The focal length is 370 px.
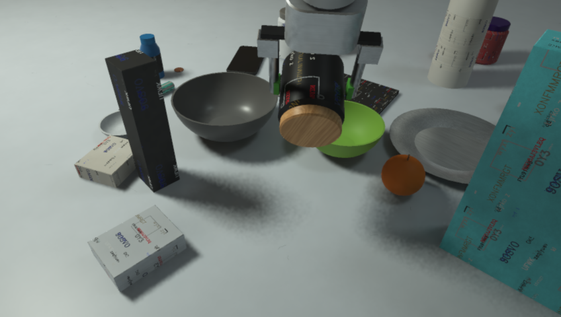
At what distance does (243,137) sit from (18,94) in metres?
0.509

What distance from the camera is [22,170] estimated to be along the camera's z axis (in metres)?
0.592

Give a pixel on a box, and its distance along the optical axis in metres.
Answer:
(144, 117), 0.484 metres

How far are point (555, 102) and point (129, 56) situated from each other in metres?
0.458

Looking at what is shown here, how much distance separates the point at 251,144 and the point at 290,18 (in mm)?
346

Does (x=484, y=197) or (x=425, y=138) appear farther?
(x=425, y=138)

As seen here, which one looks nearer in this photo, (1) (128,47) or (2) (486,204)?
(2) (486,204)

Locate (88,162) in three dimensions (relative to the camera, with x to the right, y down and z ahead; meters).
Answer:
(-0.291, 0.007, 0.567)

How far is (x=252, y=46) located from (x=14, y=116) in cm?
54.9

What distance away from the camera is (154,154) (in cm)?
52.5

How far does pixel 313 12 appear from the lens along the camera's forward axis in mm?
318

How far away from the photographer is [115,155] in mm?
582

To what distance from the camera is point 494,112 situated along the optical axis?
0.762 meters

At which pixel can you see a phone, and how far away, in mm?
(245, 61), 903 mm

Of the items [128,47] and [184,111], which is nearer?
[184,111]

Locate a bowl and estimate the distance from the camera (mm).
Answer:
[224,105], 732 mm

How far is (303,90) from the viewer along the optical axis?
42.4 cm

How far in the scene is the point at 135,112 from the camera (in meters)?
0.472

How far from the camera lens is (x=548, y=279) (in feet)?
1.353

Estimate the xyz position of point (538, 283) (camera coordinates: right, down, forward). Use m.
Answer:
(0.293, 0.142, 0.423)
